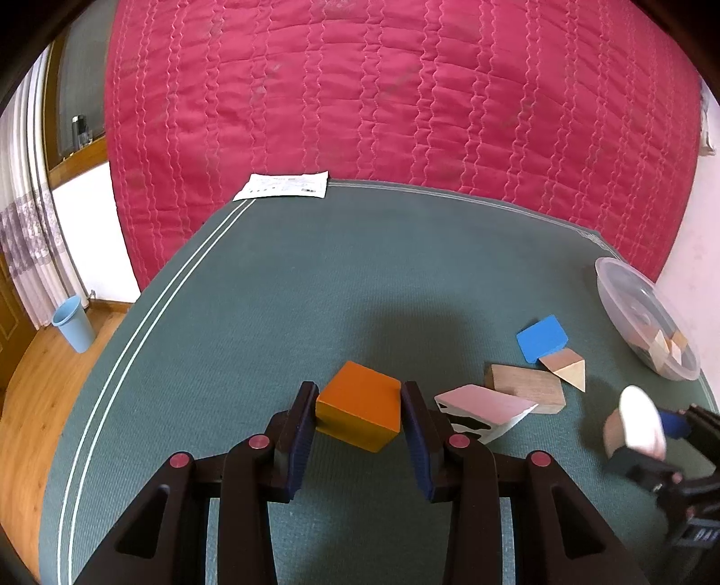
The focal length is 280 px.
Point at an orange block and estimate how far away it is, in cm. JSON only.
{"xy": [358, 407], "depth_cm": 9.1}
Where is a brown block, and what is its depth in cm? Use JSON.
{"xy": [541, 386], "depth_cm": 15.1}
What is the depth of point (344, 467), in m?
0.13
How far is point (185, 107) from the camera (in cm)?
34.7
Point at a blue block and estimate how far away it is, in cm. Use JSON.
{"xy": [543, 338], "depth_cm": 18.2}
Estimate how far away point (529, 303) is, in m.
0.24
